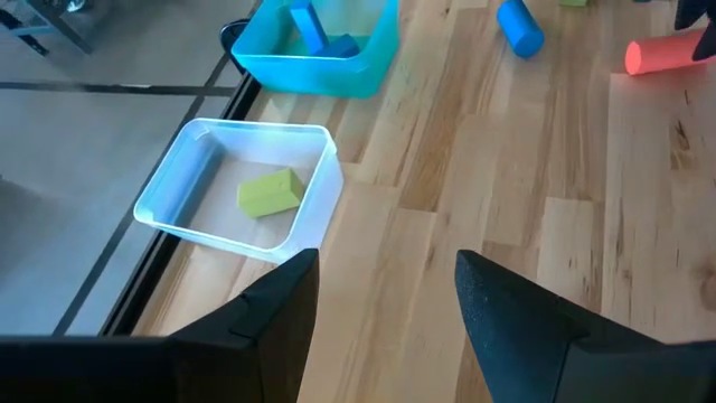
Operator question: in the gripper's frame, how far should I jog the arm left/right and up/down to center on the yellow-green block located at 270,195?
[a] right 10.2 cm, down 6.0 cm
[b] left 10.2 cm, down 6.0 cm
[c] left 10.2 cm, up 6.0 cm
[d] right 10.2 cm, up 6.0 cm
b
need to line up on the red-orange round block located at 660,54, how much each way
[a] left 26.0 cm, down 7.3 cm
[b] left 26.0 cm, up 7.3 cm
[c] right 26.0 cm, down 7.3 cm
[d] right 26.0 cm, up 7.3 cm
d
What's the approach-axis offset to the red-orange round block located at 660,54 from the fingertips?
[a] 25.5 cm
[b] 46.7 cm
a
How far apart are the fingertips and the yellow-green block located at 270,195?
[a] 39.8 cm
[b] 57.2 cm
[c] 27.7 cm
c
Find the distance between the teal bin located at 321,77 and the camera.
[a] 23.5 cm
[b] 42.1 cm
b
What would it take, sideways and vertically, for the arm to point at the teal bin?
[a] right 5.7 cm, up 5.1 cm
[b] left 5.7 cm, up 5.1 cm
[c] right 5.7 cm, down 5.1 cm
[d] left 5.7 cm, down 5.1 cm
b
